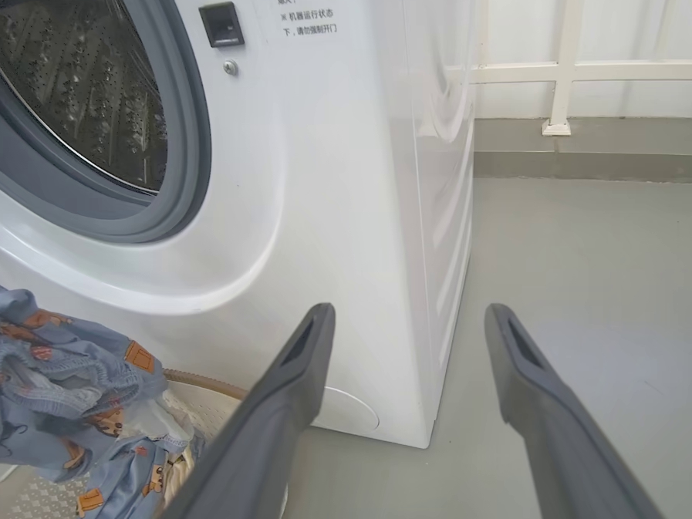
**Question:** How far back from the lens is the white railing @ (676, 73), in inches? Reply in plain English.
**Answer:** The estimated depth of the white railing @ (676, 73) from the camera is 28.0 inches.

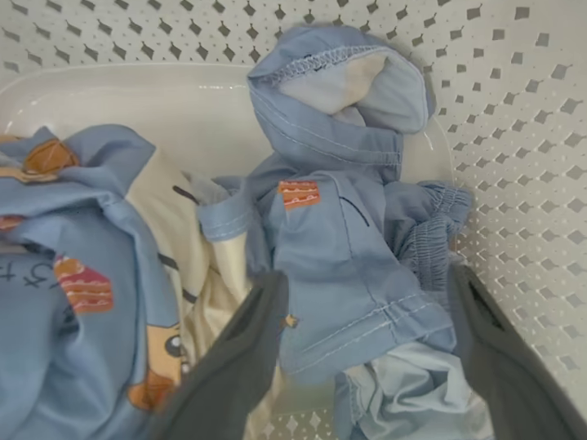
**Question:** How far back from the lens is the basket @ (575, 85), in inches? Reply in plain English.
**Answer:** The estimated depth of the basket @ (575, 85) from the camera is 4.6 inches.

